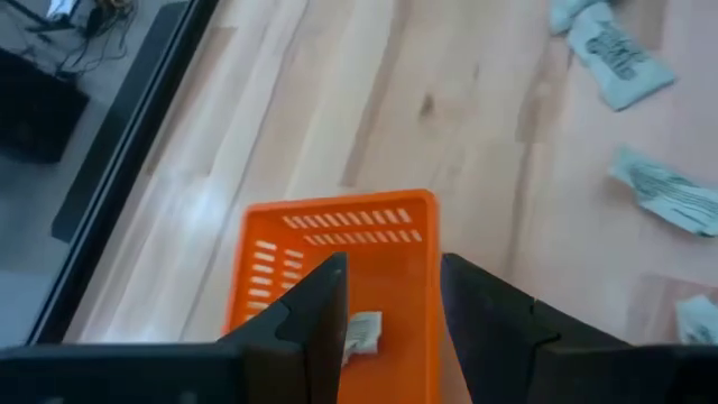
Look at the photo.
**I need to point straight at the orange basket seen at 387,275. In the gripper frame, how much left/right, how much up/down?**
0.2 inches to the right, 2.3 inches down

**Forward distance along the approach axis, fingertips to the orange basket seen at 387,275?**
about 3.8 inches

